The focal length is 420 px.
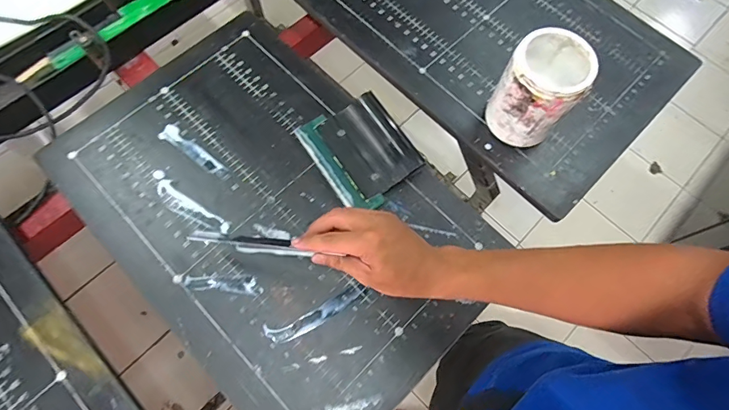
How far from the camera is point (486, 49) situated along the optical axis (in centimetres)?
69.9

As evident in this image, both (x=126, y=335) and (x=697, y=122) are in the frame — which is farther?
(x=697, y=122)

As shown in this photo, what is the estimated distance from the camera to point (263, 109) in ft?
2.109

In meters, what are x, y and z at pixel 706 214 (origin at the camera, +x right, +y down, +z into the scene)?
(1.355, 0.039, 1.664)

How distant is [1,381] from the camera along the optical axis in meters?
0.502

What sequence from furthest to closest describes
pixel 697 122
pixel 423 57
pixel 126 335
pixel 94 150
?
pixel 697 122
pixel 126 335
pixel 423 57
pixel 94 150

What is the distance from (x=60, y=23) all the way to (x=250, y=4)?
119.9 cm

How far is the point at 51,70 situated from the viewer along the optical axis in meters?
0.632

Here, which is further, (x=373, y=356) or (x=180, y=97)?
(x=180, y=97)

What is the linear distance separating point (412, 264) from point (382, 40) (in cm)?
45.3

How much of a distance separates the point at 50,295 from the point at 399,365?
462 mm

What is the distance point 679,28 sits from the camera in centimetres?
207.6

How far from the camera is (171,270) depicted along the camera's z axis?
55.6 centimetres

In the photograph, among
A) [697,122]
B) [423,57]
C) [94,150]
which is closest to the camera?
[94,150]

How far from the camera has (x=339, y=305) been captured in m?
0.543

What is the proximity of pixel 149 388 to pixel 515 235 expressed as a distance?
4.296 feet

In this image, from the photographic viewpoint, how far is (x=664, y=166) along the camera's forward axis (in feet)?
5.510

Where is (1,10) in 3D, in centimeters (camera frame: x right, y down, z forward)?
(-61.9, -33.2, 71.5)

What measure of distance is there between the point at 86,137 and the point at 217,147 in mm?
197

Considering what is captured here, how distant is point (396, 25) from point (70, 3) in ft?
1.871

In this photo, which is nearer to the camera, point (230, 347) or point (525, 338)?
point (230, 347)

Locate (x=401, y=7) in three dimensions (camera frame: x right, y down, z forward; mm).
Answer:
(63, -341, 723)

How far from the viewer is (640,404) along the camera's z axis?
282mm
